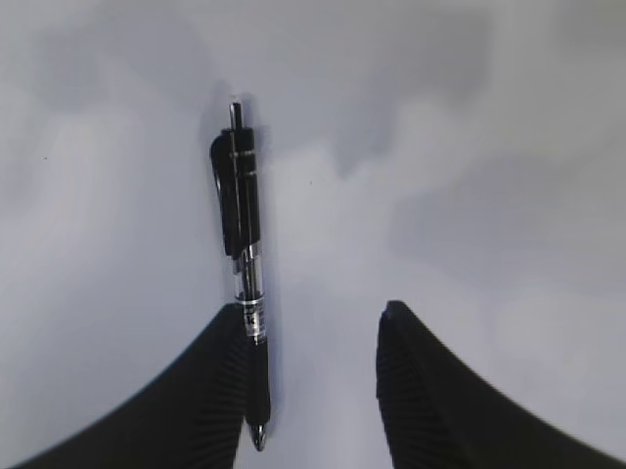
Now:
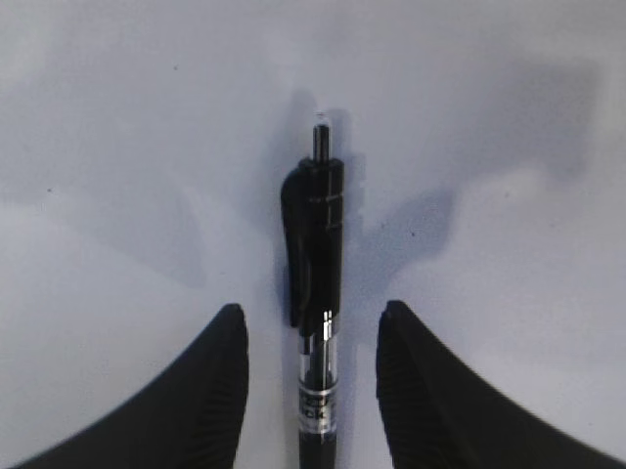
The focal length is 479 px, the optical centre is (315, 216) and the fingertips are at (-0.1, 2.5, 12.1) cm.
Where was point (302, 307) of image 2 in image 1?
[232, 237]
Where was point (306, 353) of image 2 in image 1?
[238, 272]
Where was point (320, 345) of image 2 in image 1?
[247, 264]
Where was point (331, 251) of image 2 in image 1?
[248, 191]
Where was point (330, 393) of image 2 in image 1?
[258, 303]
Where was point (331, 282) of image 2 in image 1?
[250, 214]
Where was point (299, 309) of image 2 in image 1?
[230, 239]
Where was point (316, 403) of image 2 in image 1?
[247, 310]
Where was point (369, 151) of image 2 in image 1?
[274, 122]
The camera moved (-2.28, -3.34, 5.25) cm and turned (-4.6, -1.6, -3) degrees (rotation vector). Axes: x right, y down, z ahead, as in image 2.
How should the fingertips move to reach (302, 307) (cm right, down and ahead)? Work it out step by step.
In image 1: (232, 237)
Lens distortion: small
Without the rotation = (232, 237) rotated by (4.6, 1.6, 3) degrees = (246, 195)
Disparity in y = 195 - 307 = -112 px
Pixels from centre = 195 - 216 = -21 px
Depth = (focal length * move down - pixels from centre * move ahead) / disparity = (479 * (-3.34) - (-21) * 5.25) / (-112) = (-1599.86 - (-110.25)) / (-112) = -1489.61 / (-112) = 13.3 cm
Right of the camera = (x - centre x) * depth / focal length = (302 - 315) * 13.3 / 479 = -0.4 cm
Down from the camera = (y - centre y) * depth / focal length = (307 - 216) * 13.3 / 479 = 2.5 cm
Offset = (right, down, depth) - fingertips = (-0.4, 2.5, 13.3) - (-0.1, 2.5, 12.1) = (-0.3, 0.0, 1.2) cm
Between the fingers? maybe
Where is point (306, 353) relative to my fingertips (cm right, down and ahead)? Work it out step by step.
In image 1: (238, 272)
Lens distortion: small
Without the rotation = (238, 272) rotated by (4.6, 1.6, 3) degrees = (250, 229)
Disparity in y = 229 - 353 = -124 px
Pixels from centre = 229 - 216 = 13 px
Depth = (focal length * move down - pixels from centre * move ahead) / disparity = (479 * (-3.34) - 13 * 5.25) / (-124) = (-1599.86 - 68.25) / (-124) = -1668.11 / (-124) = 13.5 cm
Right of the camera = (x - centre x) * depth / focal length = (306 - 315) * 13.5 / 479 = -0.3 cm
Down from the camera = (y - centre y) * depth / focal length = (353 - 216) * 13.5 / 479 = 3.9 cm
Offset = (right, down, depth) - fingertips = (-0.3, 3.9, 13.5) - (-0.1, 2.5, 12.1) = (-0.2, 1.4, 1.4) cm
Between the fingers? maybe
